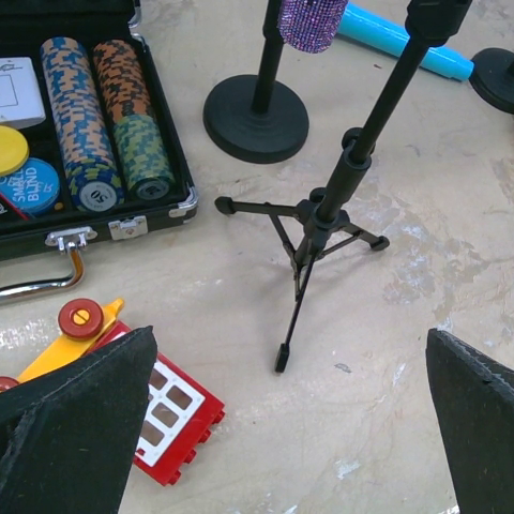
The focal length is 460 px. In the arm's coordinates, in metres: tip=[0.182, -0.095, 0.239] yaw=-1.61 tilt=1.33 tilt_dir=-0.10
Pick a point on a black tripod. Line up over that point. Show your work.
Black tripod: at (433, 24)
Going straight down, the gripper lands at: (228, 432)
Offset right in the image ≈ 0.051 m
Offset up in the image ≈ 0.130 m
Image right, in the arm's axes = (cos(yaw), sin(yaw)) = (cos(-1.61), sin(-1.61)) = (-0.039, -0.999)
Image up, in the arm's axes = (-sin(yaw), cos(yaw)) = (0.999, -0.039)
Move = offset right × image right + offset up × image up = 0.051 × (-0.039, -0.999) + 0.130 × (0.999, -0.039) = (0.128, -0.056) m
Goal = tip + move = (0.182, -0.095) + (0.128, -0.056) = (0.310, -0.151) m
Length of the move = √(0.128² + (-0.056)²) = 0.140 m
Lined up before moving (within 0.02 m)? 0.140 ≥ 0.02, so no
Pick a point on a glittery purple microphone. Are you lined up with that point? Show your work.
Glittery purple microphone: at (313, 38)
Going straight down, the gripper lands at: (228, 432)
Offset right in the image ≈ 0.019 m
Offset up in the image ≈ 0.210 m
Image right, in the arm's axes = (cos(yaw), sin(yaw)) = (cos(-1.61), sin(-1.61)) = (-0.039, -0.999)
Image up, in the arm's axes = (-sin(yaw), cos(yaw)) = (0.999, -0.039)
Move = offset right × image right + offset up × image up = 0.019 × (-0.039, -0.999) + 0.210 × (0.999, -0.039) = (0.209, -0.027) m
Goal = tip + move = (0.182, -0.095) + (0.209, -0.027) = (0.391, -0.122) m
Length of the move = √(0.209² + (-0.027)²) = 0.211 m
Lined up (within 0.02 m)? 0.211 ≥ 0.02, so no
